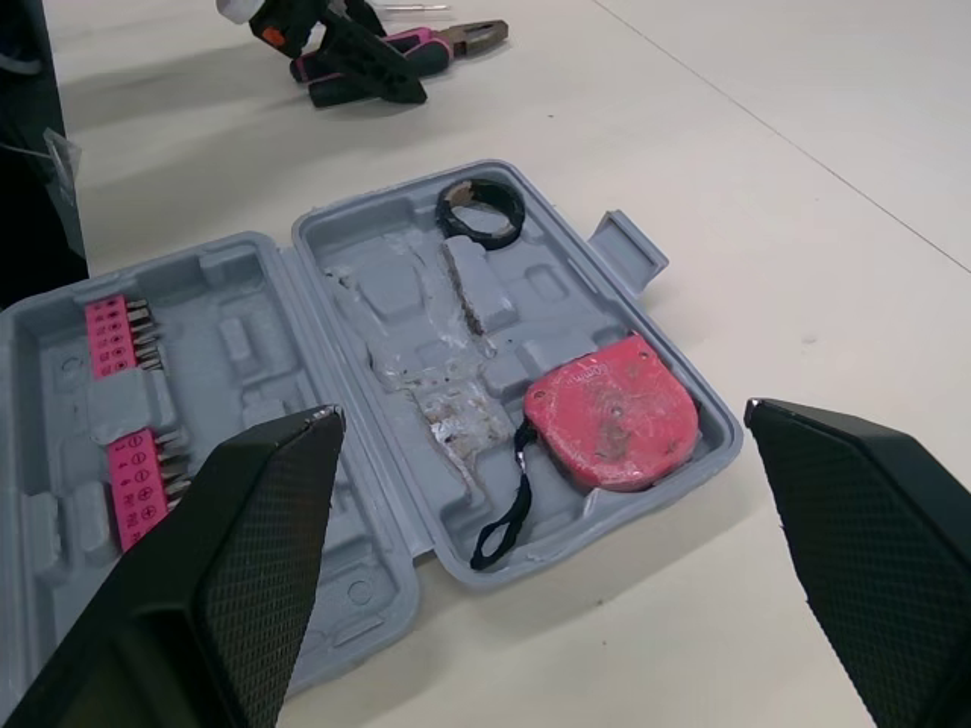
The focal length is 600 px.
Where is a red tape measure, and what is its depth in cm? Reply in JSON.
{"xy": [613, 416], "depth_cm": 22.3}
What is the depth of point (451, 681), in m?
0.19
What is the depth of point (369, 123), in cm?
38.3
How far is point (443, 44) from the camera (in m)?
0.41
